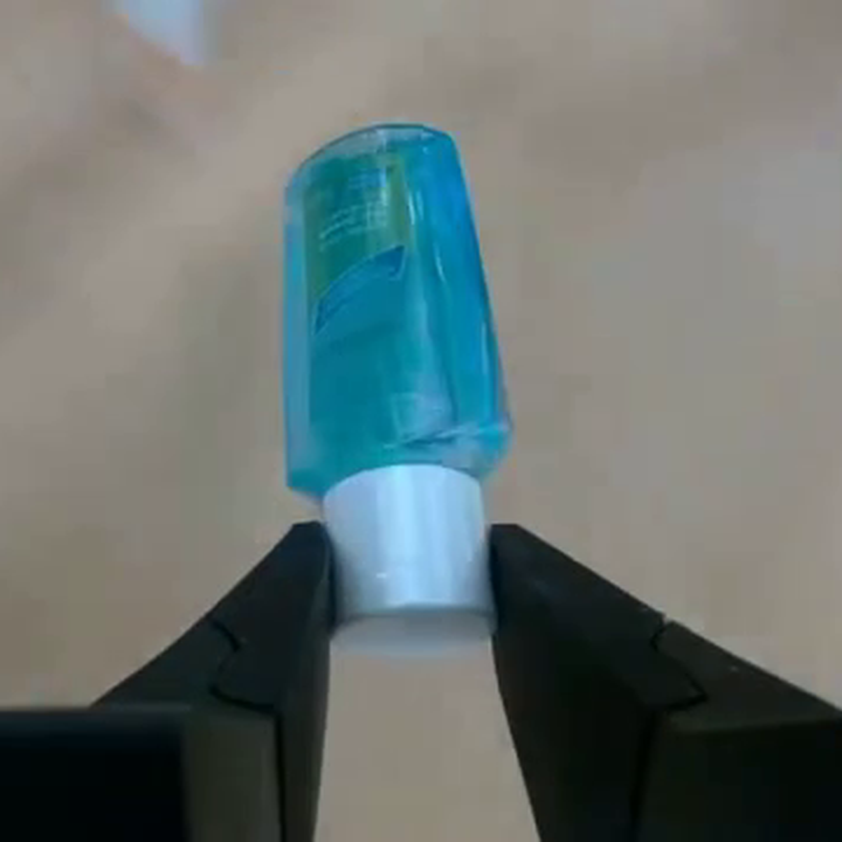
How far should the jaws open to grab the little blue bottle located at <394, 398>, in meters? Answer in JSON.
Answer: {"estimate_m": 0.031}
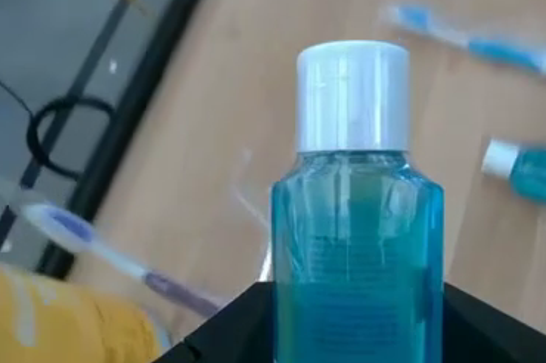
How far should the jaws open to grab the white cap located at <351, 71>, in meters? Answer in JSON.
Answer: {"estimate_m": 0.022}
